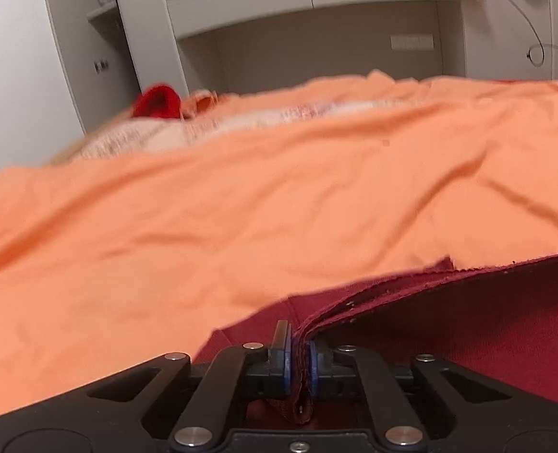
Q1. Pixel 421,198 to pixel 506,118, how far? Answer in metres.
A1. 0.247

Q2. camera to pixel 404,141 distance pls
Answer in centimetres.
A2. 38.5

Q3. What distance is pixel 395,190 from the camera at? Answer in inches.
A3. 11.7

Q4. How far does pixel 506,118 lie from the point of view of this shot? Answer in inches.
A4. 15.4

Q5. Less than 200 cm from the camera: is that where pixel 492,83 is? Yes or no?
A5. yes

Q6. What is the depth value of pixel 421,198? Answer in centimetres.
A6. 27.8

